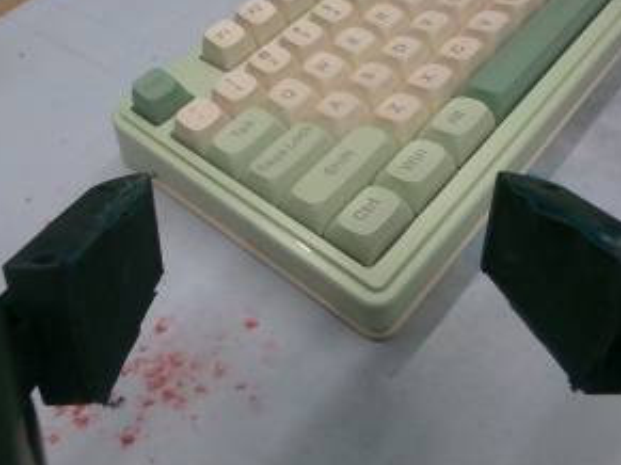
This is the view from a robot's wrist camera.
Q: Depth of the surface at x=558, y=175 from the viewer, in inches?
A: About 6.5 inches
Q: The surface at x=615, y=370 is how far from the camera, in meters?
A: About 0.078 meters
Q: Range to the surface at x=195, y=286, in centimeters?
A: About 16.6 centimeters
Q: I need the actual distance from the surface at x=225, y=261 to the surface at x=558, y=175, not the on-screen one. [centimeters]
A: About 12.3 centimeters
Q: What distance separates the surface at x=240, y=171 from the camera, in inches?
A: About 6.2 inches
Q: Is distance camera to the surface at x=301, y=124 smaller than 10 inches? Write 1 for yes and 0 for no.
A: 1
